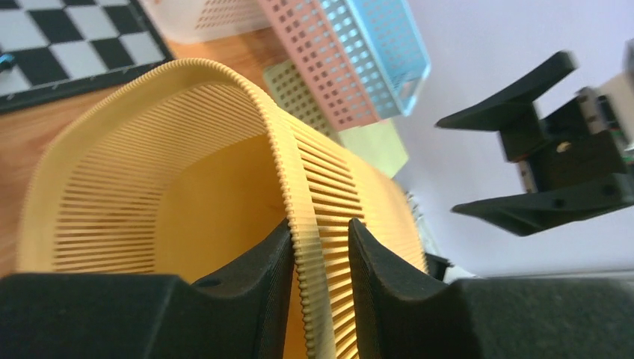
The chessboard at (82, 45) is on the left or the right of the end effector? left
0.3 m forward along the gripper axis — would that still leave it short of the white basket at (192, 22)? yes
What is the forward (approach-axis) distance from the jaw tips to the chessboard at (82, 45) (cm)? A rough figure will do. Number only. 24
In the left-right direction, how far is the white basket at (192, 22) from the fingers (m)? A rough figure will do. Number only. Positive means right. -0.18
